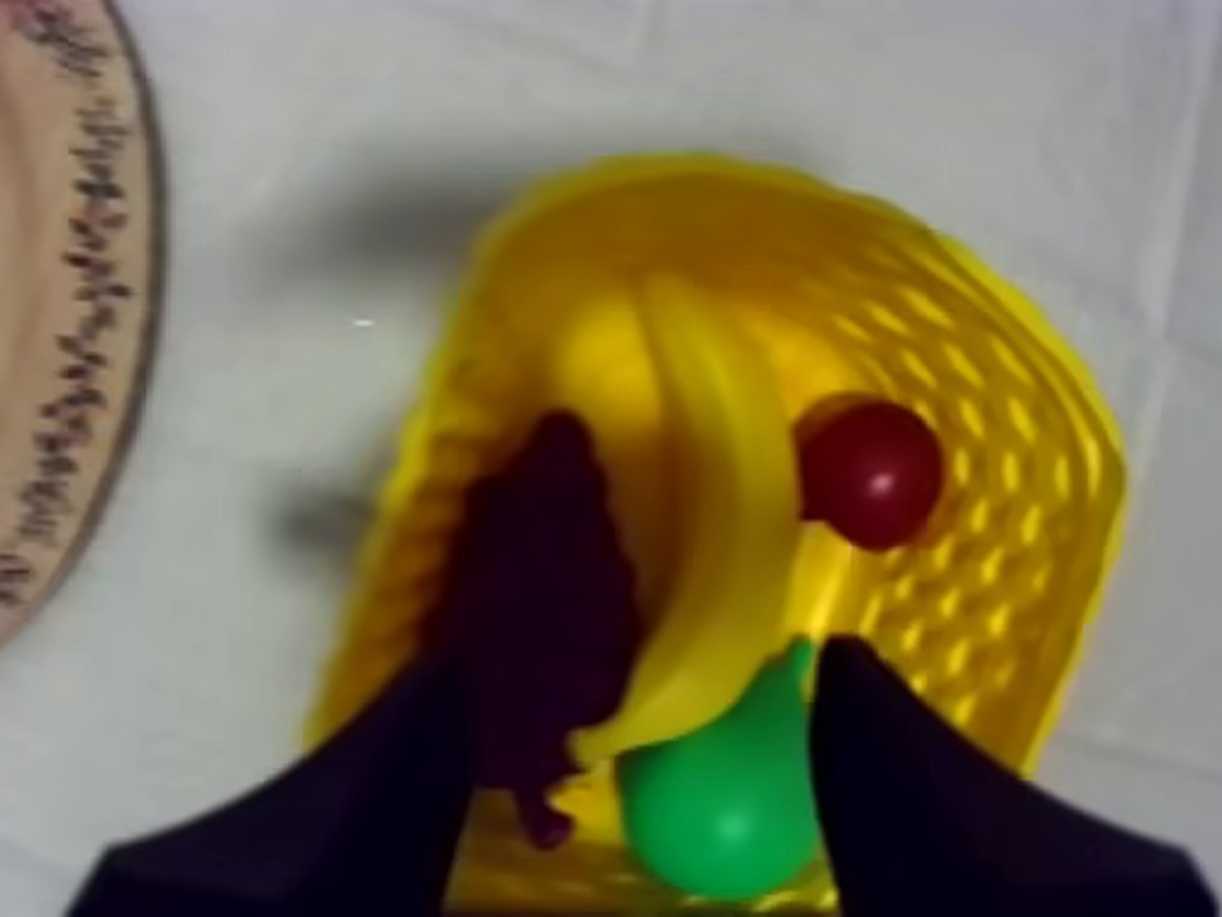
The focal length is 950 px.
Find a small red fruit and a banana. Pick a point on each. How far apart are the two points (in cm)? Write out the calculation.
Small red fruit: pixel (871, 471), depth ~ 28.0 cm
Banana: pixel (713, 525), depth ~ 27.4 cm
Gap in the image plane ~ 5.0 cm
Depth gap = 28.0 - 27.4 = 0.6 cm
Total distance = sqrt(gap in the image plane**2 + depth gap**2) = sqrt(5.0**2 + 0.6**2) = 5.0 cm
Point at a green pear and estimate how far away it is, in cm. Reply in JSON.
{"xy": [725, 791], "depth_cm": 26.0}
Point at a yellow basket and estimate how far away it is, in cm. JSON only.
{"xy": [1008, 415], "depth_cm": 26.3}
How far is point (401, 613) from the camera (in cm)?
22.0
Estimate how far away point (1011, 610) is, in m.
0.26
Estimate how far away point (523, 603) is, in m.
0.25
